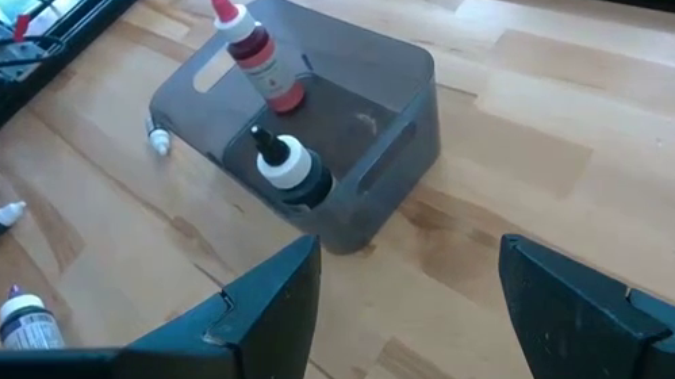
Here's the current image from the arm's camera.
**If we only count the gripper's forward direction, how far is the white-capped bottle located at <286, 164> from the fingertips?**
13.2 centimeters in the pointing direction.

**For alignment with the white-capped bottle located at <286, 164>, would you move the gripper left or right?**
Left, as far as I can tell.

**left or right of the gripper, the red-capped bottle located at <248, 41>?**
Should be left.

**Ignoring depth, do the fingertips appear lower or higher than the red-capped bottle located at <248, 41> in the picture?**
In the picture, the fingertips appear lower than the red-capped bottle located at <248, 41>.

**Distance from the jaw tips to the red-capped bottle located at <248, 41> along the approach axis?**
25.6 centimeters more.

